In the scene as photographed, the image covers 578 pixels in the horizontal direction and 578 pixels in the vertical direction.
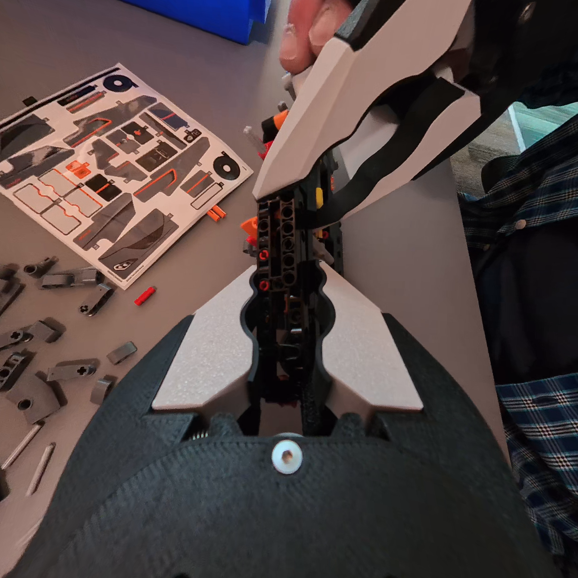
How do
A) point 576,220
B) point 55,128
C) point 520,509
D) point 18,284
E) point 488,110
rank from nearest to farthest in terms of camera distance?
point 520,509
point 488,110
point 18,284
point 55,128
point 576,220

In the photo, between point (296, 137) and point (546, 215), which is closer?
point (296, 137)

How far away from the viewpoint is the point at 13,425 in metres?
0.142

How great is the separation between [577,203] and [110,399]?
0.362m

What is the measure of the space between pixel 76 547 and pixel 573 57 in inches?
17.31

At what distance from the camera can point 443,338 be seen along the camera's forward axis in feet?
0.729

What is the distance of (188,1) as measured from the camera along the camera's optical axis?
24.4cm

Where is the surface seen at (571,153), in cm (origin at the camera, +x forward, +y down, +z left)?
(23.9, -13.4, -27.9)

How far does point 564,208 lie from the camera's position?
0.227 meters

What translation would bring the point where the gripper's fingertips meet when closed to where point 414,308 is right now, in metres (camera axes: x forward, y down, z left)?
(0.073, 0.034, -0.116)

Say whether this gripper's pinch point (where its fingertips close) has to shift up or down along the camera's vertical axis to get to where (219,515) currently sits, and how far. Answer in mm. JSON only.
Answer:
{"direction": "down", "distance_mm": 55}

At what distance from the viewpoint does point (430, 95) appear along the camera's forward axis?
0.111 m

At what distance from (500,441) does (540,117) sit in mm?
2726

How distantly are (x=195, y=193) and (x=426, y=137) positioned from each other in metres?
0.169

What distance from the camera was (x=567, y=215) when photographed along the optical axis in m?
0.220

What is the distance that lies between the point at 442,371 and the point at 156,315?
6.92 inches

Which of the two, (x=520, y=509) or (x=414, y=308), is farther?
(x=414, y=308)

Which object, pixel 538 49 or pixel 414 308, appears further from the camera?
pixel 414 308

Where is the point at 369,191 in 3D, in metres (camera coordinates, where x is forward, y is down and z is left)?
(0.131, -0.053, -0.043)

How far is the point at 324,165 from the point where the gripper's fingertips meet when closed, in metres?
0.072

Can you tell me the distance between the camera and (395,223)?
24.9cm

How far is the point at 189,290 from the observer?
0.611 feet

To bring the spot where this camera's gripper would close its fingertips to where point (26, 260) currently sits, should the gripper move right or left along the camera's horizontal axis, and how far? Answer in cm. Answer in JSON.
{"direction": "left", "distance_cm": 18.2}

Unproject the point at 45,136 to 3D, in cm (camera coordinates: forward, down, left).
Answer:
(19.0, -11.9, 19.1)

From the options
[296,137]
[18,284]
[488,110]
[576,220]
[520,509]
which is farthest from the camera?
[576,220]

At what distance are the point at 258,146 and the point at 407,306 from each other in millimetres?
181

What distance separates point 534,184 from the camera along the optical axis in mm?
268
